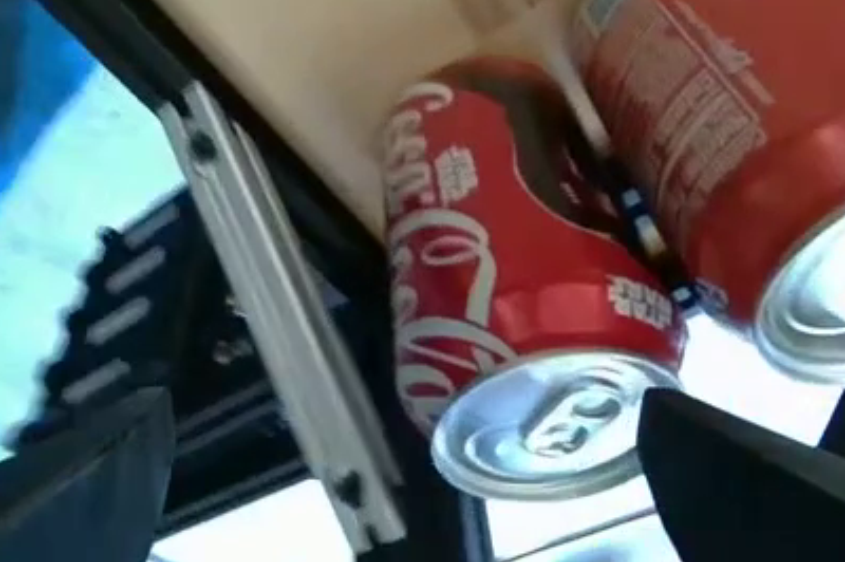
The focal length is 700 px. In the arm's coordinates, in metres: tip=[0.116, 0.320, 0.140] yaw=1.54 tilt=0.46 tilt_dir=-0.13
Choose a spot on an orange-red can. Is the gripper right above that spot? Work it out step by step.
Orange-red can: pixel (759, 134)
Where the gripper would land: (426, 14)
Offset right in the picture ≈ 0.061 m
Offset up in the picture ≈ 0.020 m, ignoring height (the point only appears below the landing spot because of the viewpoint)
Picture right, in the arm's axes = (cos(yaw), sin(yaw)) = (cos(1.54), sin(1.54)) = (0.031, 1.000)
Picture up, in the arm's axes = (-sin(yaw), cos(yaw)) = (-1.000, 0.031)
Move = offset right × picture right + offset up × picture up = 0.061 × (0.031, 1.000) + 0.020 × (-1.000, 0.031) = (-0.018, 0.062) m
Target = tip + move = (0.116, 0.320) + (-0.018, 0.062) = (0.098, 0.382) m
Distance to move = √((-0.018)² + 0.062²) = 0.065 m
Lined up (within 0.02 m)? 0.065 ≥ 0.02, so no
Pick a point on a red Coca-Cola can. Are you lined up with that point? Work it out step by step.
Red Coca-Cola can: pixel (495, 303)
Where the gripper would land: (426, 14)
Offset right in the picture ≈ 0.016 m
Offset up in the picture ≈ -0.023 m
Picture right, in the arm's axes = (cos(yaw), sin(yaw)) = (cos(1.54), sin(1.54)) = (0.031, 1.000)
Picture up, in the arm's axes = (-sin(yaw), cos(yaw)) = (-1.000, 0.031)
Move = offset right × picture right + offset up × picture up = 0.016 × (0.031, 1.000) + (-0.023) × (-1.000, 0.031) = (0.023, 0.015) m
Target = tip + move = (0.116, 0.320) + (0.023, 0.015) = (0.139, 0.335) m
Distance to move = √(0.023² + 0.015²) = 0.027 m
Lined up (within 0.02 m)? 0.027 ≥ 0.02, so no
